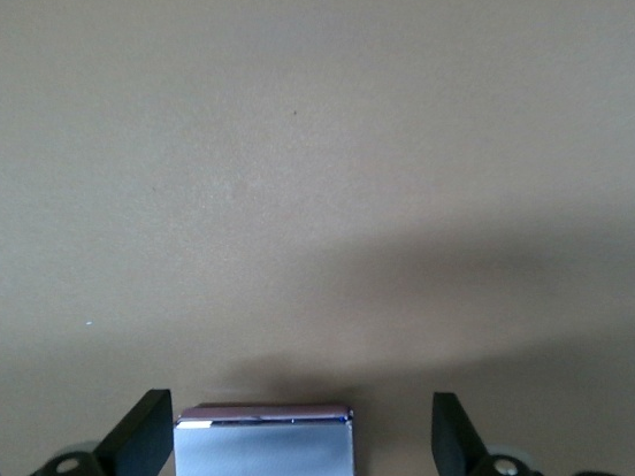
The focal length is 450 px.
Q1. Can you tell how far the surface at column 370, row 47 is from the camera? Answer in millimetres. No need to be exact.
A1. 185 millimetres

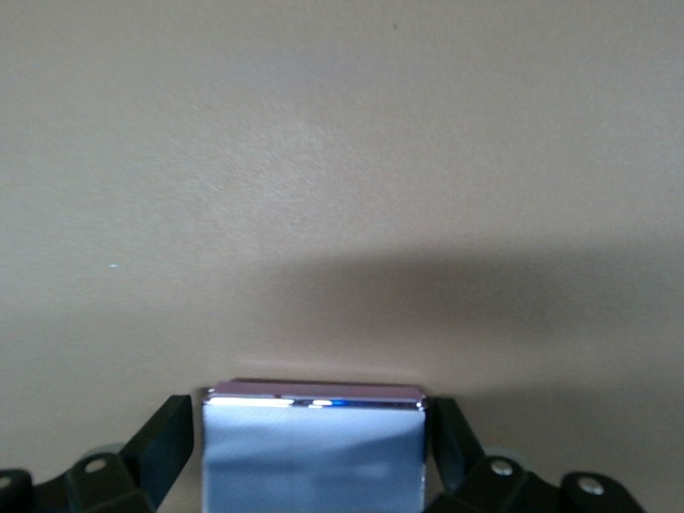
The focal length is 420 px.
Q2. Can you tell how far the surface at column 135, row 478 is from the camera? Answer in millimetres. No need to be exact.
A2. 112 millimetres

